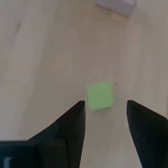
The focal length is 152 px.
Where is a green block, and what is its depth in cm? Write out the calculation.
Pixel: (99, 96)
Edges: (100, 82), (100, 110)
Apparent span = 110 - 82 = 28 px
Physical span ≈ 3.8 cm
Distance = focal length × physical span / apparent span = 152 × 3.8 / 28 = 20.6 cm
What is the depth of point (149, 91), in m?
0.210
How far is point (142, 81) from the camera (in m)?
0.213
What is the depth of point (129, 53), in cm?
22.3
